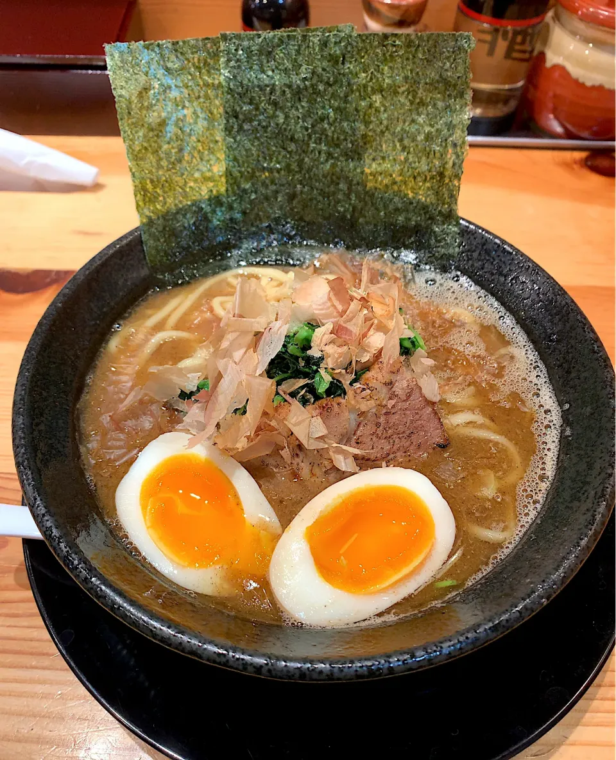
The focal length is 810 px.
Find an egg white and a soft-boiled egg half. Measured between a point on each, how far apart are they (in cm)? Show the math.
Egg white: at (336, 601), depth ≈ 21.4 cm
Soft-boiled egg half: at (360, 546), depth ≈ 22.3 cm
Offset across the image ≈ 1.4 cm
Depth offset = 22.3 − 21.4 = 0.9 cm
Straight-line distance = √(offset across the image² + depth offset²) = √(1.4² + 0.9²) = 1.7 cm
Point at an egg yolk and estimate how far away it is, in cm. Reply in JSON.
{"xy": [202, 517], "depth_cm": 22.7}
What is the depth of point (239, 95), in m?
0.278
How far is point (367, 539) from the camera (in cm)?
22.4
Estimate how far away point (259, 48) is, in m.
0.269
